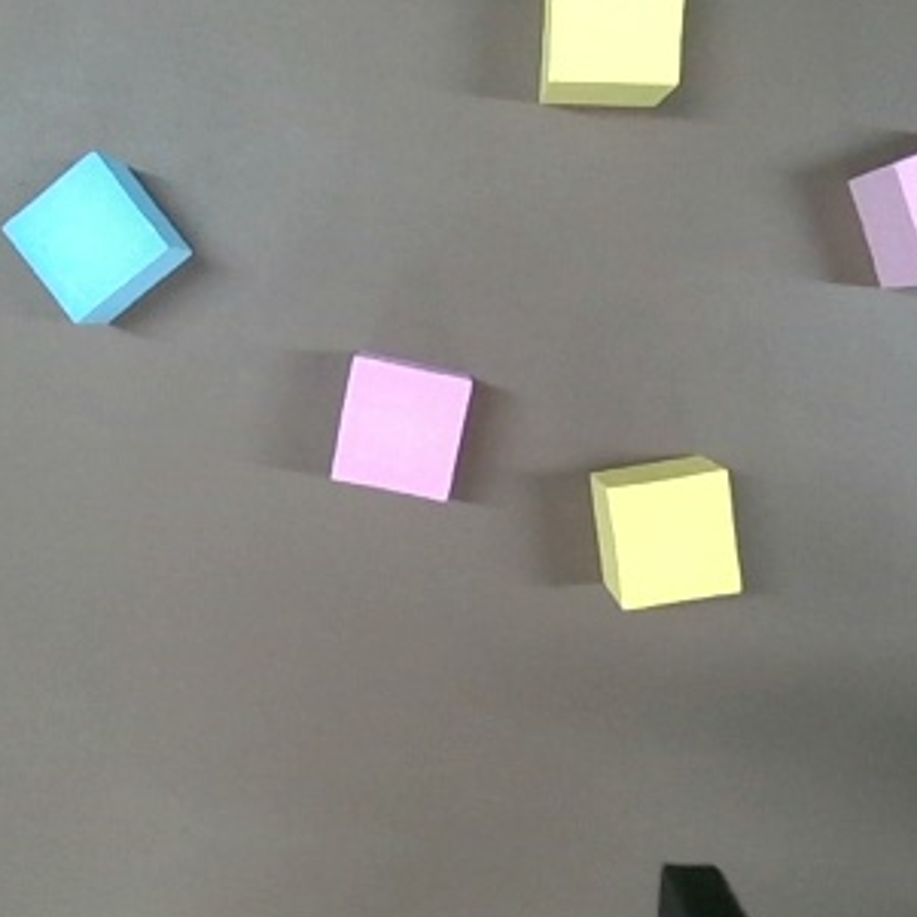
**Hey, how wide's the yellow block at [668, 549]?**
6.7 centimetres.

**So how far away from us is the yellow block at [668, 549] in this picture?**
58.5 centimetres.

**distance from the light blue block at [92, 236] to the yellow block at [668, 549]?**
32.1 centimetres.

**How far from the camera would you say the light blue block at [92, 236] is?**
57.4 centimetres.

